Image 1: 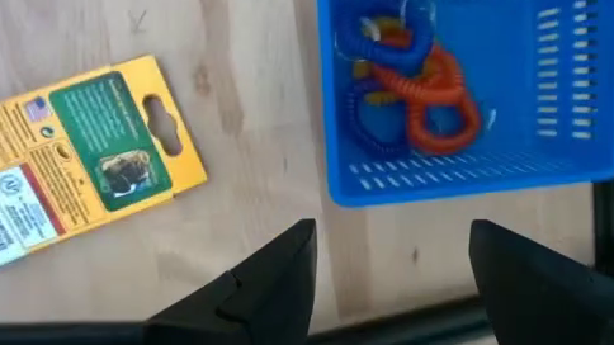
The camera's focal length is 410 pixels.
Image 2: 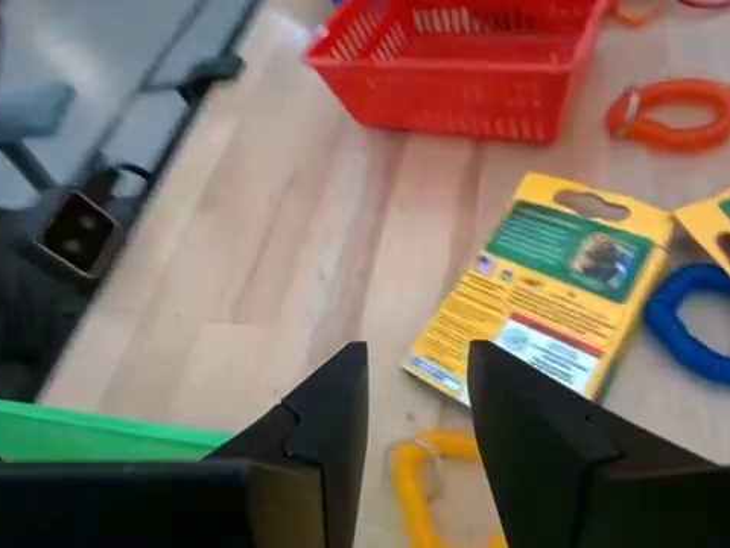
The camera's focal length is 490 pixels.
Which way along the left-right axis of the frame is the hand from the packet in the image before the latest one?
Right.
